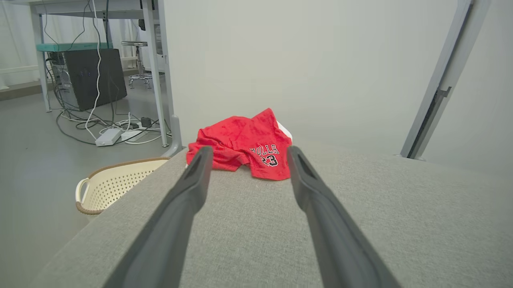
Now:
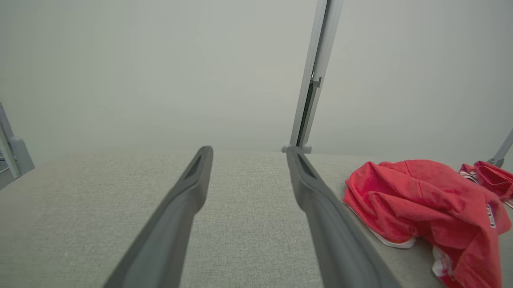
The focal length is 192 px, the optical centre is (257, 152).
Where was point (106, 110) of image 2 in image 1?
[239, 105]
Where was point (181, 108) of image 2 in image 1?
[298, 108]
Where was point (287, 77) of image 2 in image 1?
[410, 84]
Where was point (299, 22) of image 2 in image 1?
[433, 30]
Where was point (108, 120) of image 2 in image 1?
[239, 113]
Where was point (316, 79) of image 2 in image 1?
[443, 88]
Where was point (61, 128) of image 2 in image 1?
[205, 116]
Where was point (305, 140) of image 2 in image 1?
[419, 152]
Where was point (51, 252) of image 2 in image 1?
[249, 185]
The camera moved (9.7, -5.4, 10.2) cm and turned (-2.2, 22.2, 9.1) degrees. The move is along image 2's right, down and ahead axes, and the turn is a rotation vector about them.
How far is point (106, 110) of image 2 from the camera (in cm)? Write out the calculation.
Same point in image 1: (239, 105)
Lens distortion: too large to triangulate
Estimated depth ≈ 63.7 cm
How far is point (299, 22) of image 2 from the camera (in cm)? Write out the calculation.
Same point in image 1: (433, 30)
Lens distortion: too large to triangulate
Estimated depth ≈ 57.6 cm
